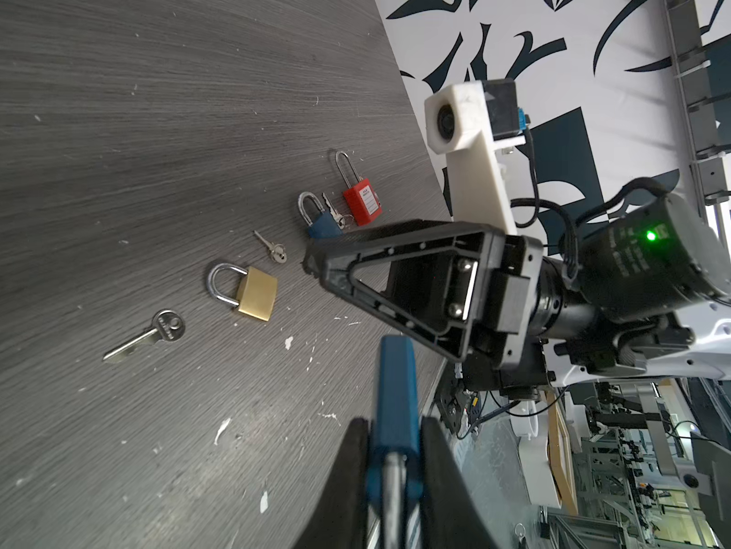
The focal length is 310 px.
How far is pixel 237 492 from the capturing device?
219 millimetres

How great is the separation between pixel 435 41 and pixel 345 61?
0.976ft

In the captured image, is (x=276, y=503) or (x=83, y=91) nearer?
(x=83, y=91)

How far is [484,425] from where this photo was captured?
0.562 metres

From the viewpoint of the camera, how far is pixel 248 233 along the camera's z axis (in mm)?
265

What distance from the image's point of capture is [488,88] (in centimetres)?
15.9

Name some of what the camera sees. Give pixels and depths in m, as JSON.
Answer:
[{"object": "blue padlock", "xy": [392, 380], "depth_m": 0.087}]

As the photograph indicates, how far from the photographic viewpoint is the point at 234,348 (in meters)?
0.236

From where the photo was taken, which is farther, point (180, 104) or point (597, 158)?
point (597, 158)

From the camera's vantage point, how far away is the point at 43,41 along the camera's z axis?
0.608 ft

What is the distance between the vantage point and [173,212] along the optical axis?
22.2cm

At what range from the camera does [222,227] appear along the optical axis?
0.248m

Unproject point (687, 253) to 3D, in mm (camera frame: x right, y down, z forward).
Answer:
(157, -10, 136)

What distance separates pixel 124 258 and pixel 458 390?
0.450m

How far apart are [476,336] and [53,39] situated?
288mm

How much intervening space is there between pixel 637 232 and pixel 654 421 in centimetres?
78.7

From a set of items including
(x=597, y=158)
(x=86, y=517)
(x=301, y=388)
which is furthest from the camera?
(x=597, y=158)

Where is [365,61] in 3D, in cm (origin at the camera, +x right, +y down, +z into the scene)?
(0.2, -33.4, 50.3)
